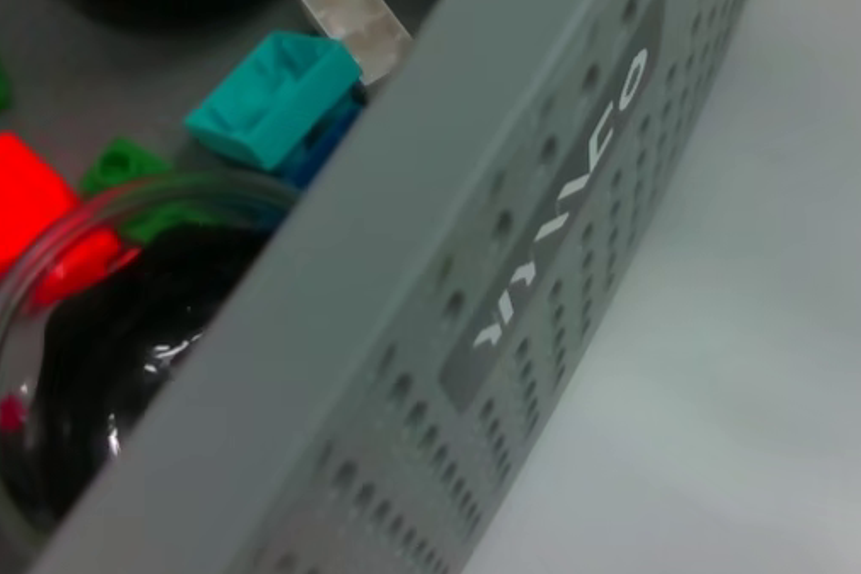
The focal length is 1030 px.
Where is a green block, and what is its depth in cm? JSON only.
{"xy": [126, 162], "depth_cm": 23.5}
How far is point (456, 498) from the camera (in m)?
0.159
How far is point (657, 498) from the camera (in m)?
0.218
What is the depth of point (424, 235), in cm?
6.9
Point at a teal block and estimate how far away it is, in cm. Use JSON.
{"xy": [296, 77], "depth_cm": 23.9}
